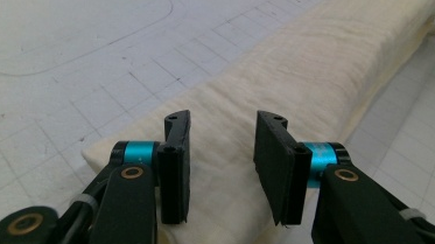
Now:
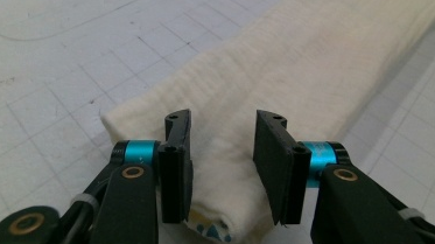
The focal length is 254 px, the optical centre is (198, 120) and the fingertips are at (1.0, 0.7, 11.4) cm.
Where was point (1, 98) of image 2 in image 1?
out of view
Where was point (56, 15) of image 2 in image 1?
[49, 50]
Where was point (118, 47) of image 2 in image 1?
[109, 83]
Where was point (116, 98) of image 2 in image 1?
[105, 135]
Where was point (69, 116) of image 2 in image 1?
[58, 154]
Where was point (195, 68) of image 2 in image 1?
[184, 98]
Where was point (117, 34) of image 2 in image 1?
[108, 69]
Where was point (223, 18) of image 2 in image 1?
[212, 53]
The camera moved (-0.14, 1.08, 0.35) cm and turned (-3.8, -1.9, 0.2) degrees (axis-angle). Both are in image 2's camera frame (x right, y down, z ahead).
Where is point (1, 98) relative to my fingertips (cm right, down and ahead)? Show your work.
Match in image 1: out of view, so can't triangulate
Estimated depth ≈ 12.5 cm
Right of the camera = (x − centre x) × depth ÷ focal length = (1 − 198) × 12.5 ÷ 254 = -9.7 cm
Down from the camera = (y − centre y) × depth ÷ focal length = (98 − 120) × 12.5 ÷ 254 = -1.1 cm
From the fingertips = (right, down, depth) − fingertips = (-9.7, -1.1, 12.5) − (1.0, 0.7, 11.4) = (-10.7, -1.8, 1.1) cm
If I closed now, would that point be between the fingertips? no
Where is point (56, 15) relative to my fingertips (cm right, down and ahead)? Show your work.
Match in image 1: (49, 50)
Lens distortion: small
With the camera's turn undone = (49, 50) rotated by (3.8, 1.9, -0.2) degrees = (57, 34)
Shift in y = 34 − 15 = 19 px
Pixels from centre = 34 − 120 = -86 px
Depth = (focal length × move down − pixels from centre × move ahead) ÷ shift = (254 × 1.08 − (-86) × 0.35) ÷ 19 = (274.32 − (-30.1)) ÷ 19 = 304.42 ÷ 19 = 16.0 cm
Right of the camera = (x − centre x) × depth ÷ focal length = (56 − 198) × 16.0 ÷ 254 = -8.9 cm
Down from the camera = (y − centre y) × depth ÷ focal length = (15 − 120) × 16.0 ÷ 254 = -6.6 cm
From the fingertips = (right, down, depth) − fingertips = (-8.9, -6.6, 16.0) − (1.0, 0.7, 11.4) = (-9.9, -7.3, 4.6) cm
If I closed now, would that point be between the fingertips? no
